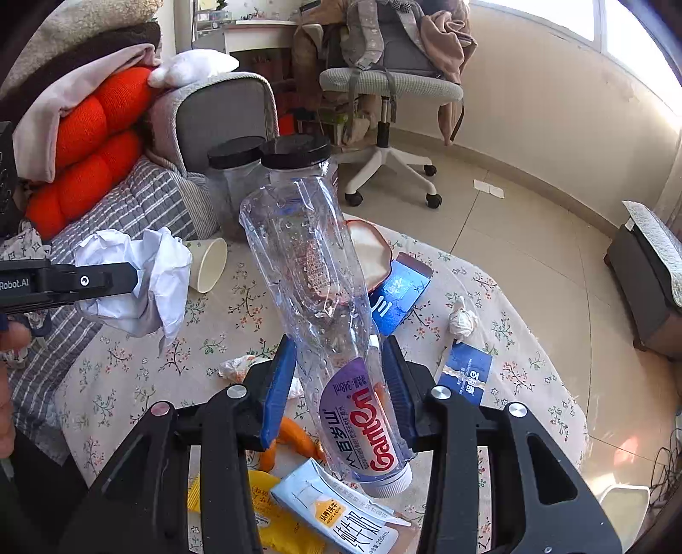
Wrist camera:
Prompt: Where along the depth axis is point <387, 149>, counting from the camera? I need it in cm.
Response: That's 99.2 cm.

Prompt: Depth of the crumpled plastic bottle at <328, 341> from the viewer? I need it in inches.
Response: Approximately 3.9 in.

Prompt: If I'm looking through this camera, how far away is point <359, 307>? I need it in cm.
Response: Roughly 10.6 cm.

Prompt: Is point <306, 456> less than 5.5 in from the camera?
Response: No.

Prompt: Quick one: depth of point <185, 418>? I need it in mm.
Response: Close to 65 mm.

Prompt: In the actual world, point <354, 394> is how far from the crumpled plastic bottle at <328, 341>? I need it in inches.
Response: It's about 1.0 in.

